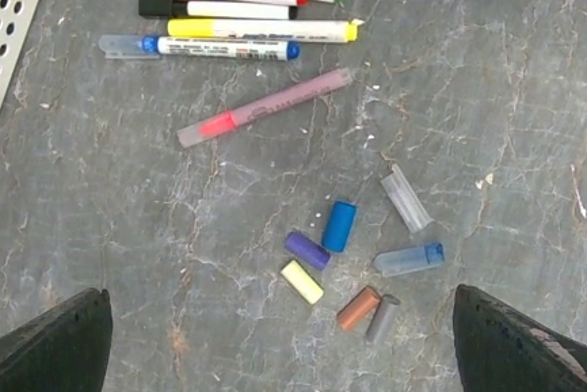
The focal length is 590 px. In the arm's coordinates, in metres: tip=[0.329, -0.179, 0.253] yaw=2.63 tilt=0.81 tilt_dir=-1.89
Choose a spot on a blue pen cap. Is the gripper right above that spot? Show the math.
Blue pen cap: pixel (335, 236)
Where the gripper would land: (358, 219)
Error right in the picture ~ -0.013 m
Error up in the picture ~ -0.010 m
Picture right, in the arm's axes = (cos(yaw), sin(yaw)) = (cos(2.63), sin(2.63)) = (-0.872, 0.490)
Picture up, in the arm's axes = (-sin(yaw), cos(yaw)) = (-0.490, -0.872)
Move = error right * picture right + error up * picture up = -0.013 * (-0.872, 0.490) + (-0.010) * (-0.490, -0.872) = (0.016, 0.002) m
New position = tip + move = (0.329, -0.179) + (0.016, 0.002) = (0.345, -0.177) m
Distance to move = sqrt(0.016**2 + 0.002**2) = 0.016 m
Lined up (within 0.02 m)? 0.016 < 0.02, so yes
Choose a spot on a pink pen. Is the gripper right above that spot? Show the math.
Pink pen: pixel (331, 80)
Where the gripper would land: (358, 219)
Error right in the picture ~ -0.015 m
Error up in the picture ~ 0.088 m
Picture right, in the arm's axes = (cos(yaw), sin(yaw)) = (cos(2.63), sin(2.63)) = (-0.872, 0.490)
Picture up, in the arm's axes = (-sin(yaw), cos(yaw)) = (-0.490, -0.872)
Move = error right * picture right + error up * picture up = -0.015 * (-0.872, 0.490) + 0.088 * (-0.490, -0.872) = (-0.030, -0.084) m
New position = tip + move = (0.329, -0.179) + (-0.030, -0.084) = (0.299, -0.263) m
Distance to move = sqrt((-0.030)**2 + (-0.084)**2) = 0.089 m
Lined up (within 0.02 m)? 0.089 >= 0.02, so no
